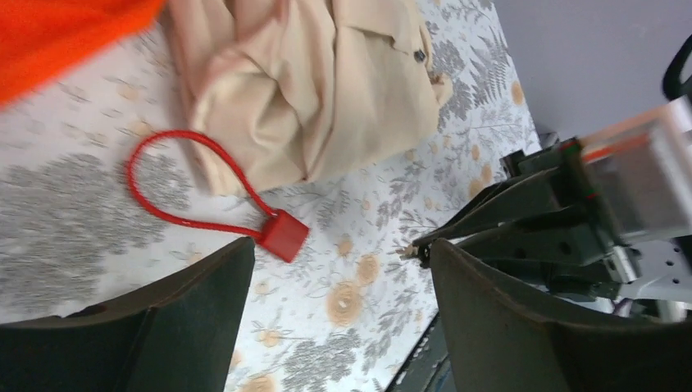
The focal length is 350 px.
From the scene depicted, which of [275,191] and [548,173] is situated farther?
[275,191]

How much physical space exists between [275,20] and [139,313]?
0.635 ft

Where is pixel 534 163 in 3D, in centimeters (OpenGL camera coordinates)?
(11.2, 1.9, -20.8)

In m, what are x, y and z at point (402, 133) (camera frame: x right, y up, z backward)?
(0.055, 0.061, -0.346)

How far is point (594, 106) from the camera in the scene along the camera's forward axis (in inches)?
23.71

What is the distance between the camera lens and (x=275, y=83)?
0.739 feet

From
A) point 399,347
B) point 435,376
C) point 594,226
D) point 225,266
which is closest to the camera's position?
point 225,266

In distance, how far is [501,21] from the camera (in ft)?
1.95

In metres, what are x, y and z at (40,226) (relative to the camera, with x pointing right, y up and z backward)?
(-0.174, -0.018, -0.199)

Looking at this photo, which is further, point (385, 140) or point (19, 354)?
point (385, 140)

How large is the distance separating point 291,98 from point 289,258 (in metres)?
0.12

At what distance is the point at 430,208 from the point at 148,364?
378 mm

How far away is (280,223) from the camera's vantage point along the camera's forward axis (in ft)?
0.90

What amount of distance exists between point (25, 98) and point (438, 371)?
1.464 ft

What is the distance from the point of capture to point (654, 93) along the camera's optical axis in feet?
1.77

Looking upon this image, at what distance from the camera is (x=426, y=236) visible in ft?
0.87

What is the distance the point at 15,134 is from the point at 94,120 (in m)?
0.04

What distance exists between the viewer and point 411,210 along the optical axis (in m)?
0.40

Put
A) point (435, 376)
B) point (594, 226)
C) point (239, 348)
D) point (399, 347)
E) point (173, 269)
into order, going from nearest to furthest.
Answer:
point (594, 226)
point (173, 269)
point (239, 348)
point (399, 347)
point (435, 376)

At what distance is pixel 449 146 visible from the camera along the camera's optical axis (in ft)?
1.48

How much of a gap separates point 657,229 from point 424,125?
0.27 meters

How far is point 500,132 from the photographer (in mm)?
538

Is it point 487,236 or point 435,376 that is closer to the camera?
point 487,236
